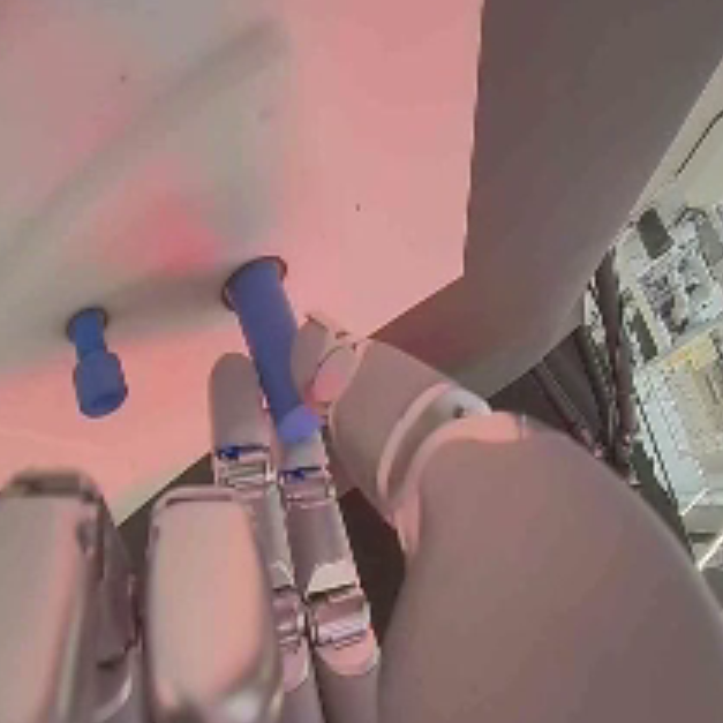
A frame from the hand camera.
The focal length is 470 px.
the blue peg @ x=254, y=330 to point x=430, y=178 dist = 8 cm
distance between point x=70, y=416 and point x=520, y=313 = 33 cm
depth of the blue peg @ x=254, y=330 = 13 cm
